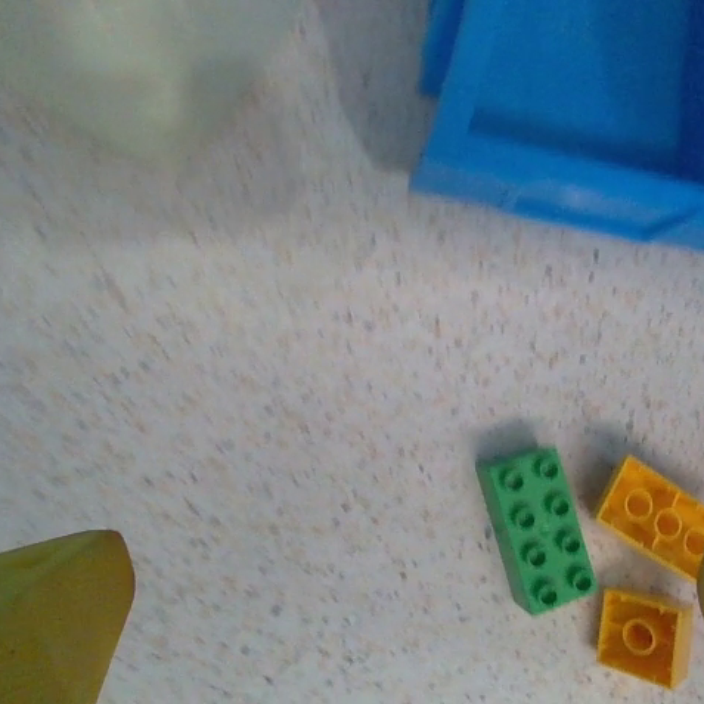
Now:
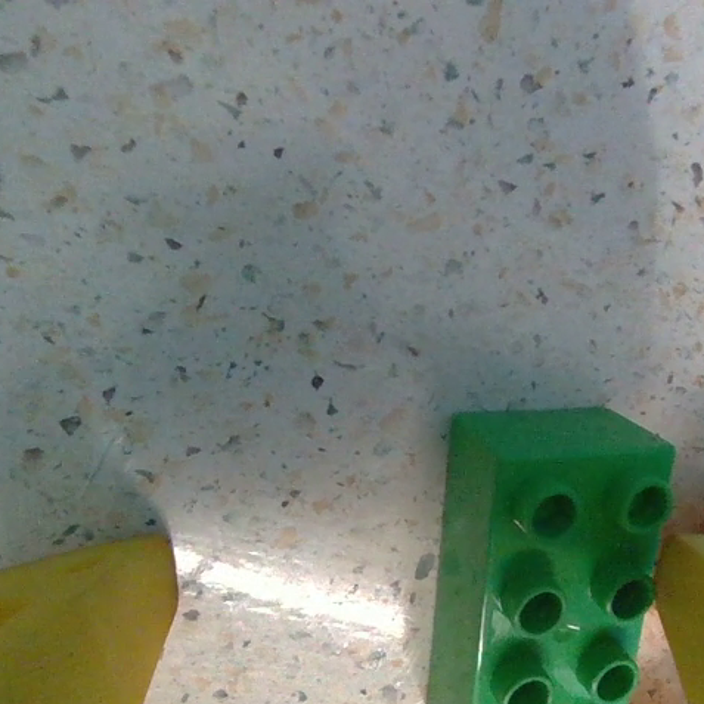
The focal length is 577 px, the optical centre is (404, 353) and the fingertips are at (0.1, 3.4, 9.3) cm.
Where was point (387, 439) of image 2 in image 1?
[453, 482]
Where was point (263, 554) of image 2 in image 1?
[423, 542]
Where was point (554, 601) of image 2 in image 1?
[531, 515]
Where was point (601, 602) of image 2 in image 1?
[549, 511]
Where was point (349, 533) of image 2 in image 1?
[453, 524]
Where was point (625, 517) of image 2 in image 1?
[543, 476]
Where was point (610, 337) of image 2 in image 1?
[526, 416]
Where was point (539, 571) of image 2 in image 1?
[523, 507]
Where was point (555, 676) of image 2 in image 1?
[547, 549]
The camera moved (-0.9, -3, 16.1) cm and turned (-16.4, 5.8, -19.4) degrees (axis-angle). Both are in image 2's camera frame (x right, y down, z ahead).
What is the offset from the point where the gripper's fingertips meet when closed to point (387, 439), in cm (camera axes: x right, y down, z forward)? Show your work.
In image 1: (453, 482)
Lens distortion: small
With the camera's turn undone = (453, 482) rotated by (16.4, -5.8, 19.4) degrees = (378, 317)
Shift in y = 317 - 439 = -122 px
Pixels from centre = 317 - 353 = -36 px
Depth = (focal length * move down - pixels from centre * move ahead) / shift = (577 * (-3) - (-36) * 16.1) / (-122) = (-1731 - (-579.6)) / (-122) = -1151.4 / (-122) = 9.4 cm
Right of the camera = (x - centre x) * depth / focal length = (387 - 404) * 9.4 / 577 = -0.3 cm
Down from the camera = (y - centre y) * depth / focal length = (439 - 353) * 9.4 / 577 = 1.4 cm
Offset = (right, down, depth) - fingertips = (-0.3, 1.4, 9.4) - (0.1, 3.4, 9.3) = (-0.4, -2.0, 0.1) cm
Is that point where the fingertips would close? maybe
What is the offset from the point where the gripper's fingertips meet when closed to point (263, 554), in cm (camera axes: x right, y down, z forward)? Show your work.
In image 1: (423, 542)
Lens distortion: small
With the camera's turn undone = (423, 542) rotated by (16.4, -5.8, 19.4) degrees = (332, 360)
Shift in y = 360 - 554 = -194 px
Pixels from centre = 360 - 353 = 7 px
Depth = (focal length * move down - pixels from centre * move ahead) / shift = (577 * (-3) - 7 * 16.1) / (-194) = (-1731 - 112.7) / (-194) = -1843.7 / (-194) = 9.5 cm
Right of the camera = (x - centre x) * depth / focal length = (263 - 404) * 9.5 / 577 = -2.3 cm
Down from the camera = (y - centre y) * depth / focal length = (554 - 353) * 9.5 / 577 = 3.3 cm
Offset = (right, down, depth) - fingertips = (-2.3, 3.3, 9.5) - (0.1, 3.4, 9.3) = (-2.4, -0.1, 0.2) cm
Is that point where the fingertips would close? maybe
